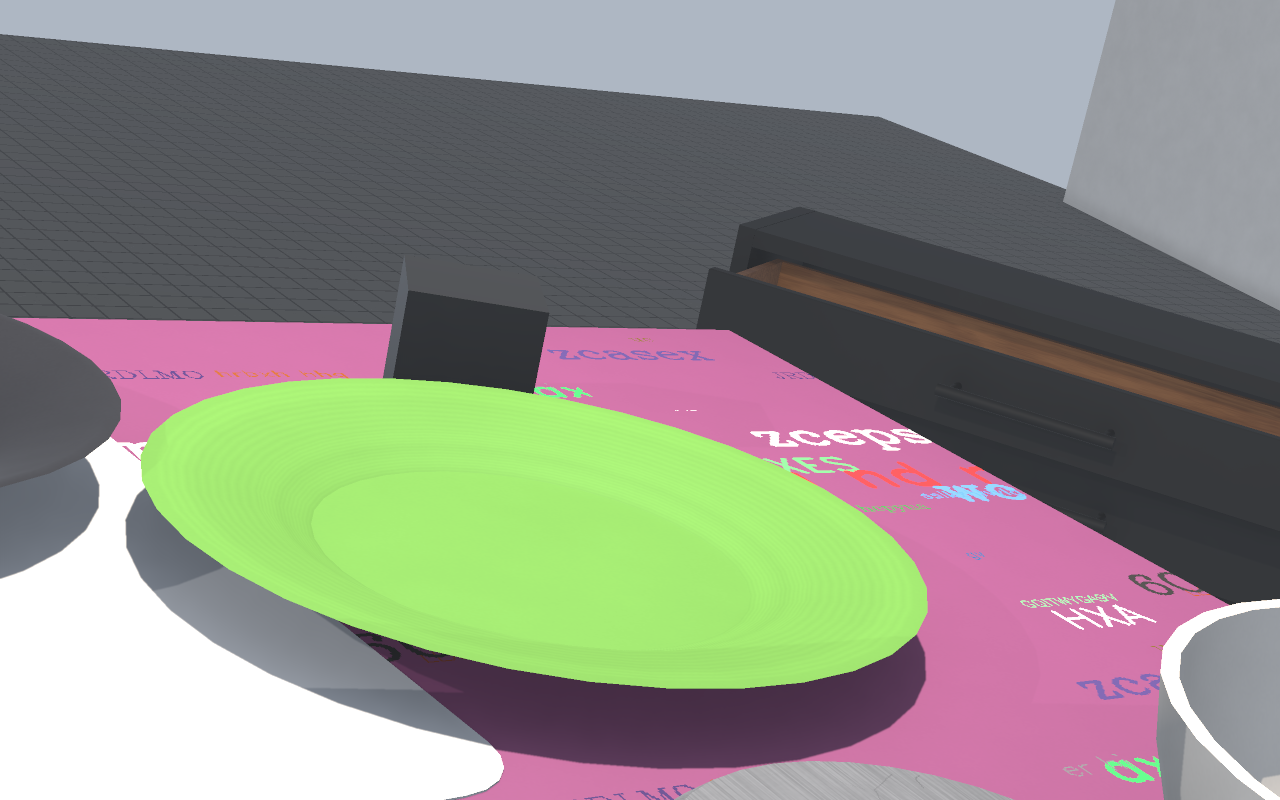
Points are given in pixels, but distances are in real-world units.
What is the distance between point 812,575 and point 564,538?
5.6 centimetres

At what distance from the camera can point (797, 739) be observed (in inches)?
16.70

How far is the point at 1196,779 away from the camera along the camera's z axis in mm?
325

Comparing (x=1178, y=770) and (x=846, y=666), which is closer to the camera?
(x=1178, y=770)

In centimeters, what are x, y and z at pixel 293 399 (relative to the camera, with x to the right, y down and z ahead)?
(-8.1, 0.0, 51.6)

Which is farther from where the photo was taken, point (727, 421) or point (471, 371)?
point (727, 421)

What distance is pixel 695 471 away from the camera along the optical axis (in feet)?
1.745

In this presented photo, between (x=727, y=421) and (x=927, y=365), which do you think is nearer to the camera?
(x=727, y=421)

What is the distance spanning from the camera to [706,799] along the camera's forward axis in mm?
313

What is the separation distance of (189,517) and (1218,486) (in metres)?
1.514

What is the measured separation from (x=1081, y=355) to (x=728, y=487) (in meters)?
1.560

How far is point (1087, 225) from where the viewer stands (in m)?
5.453

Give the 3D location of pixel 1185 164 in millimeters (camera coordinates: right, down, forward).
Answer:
(1304, -563, 5253)

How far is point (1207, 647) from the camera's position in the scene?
374 millimetres

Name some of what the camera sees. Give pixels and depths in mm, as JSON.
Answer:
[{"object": "cube", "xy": [466, 326], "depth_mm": 549}]

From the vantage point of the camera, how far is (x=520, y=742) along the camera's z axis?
0.399 m

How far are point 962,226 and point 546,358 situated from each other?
14.887 ft

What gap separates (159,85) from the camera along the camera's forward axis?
15.667 feet
